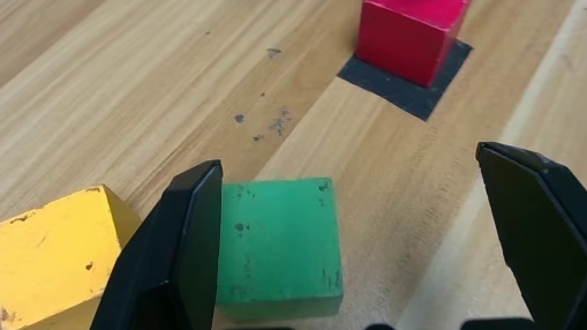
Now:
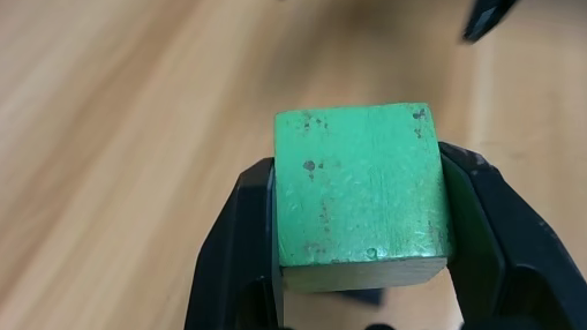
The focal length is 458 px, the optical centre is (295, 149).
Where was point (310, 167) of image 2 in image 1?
moved
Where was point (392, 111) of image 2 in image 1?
moved
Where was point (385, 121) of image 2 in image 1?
moved
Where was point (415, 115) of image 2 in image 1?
moved
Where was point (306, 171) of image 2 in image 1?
moved
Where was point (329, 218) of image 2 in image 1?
moved
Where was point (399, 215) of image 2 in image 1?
moved
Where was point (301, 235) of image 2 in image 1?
moved
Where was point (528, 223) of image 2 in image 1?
on the gripper
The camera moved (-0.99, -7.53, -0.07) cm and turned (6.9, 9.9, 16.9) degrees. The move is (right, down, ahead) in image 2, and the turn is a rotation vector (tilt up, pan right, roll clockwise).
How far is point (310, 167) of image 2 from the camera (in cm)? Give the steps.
Same point in image 1: it moved, so can't triangulate
Depth: about 11.1 cm
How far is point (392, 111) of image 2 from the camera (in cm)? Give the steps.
Same point in image 1: it moved, so can't triangulate
Depth: about 11.7 cm
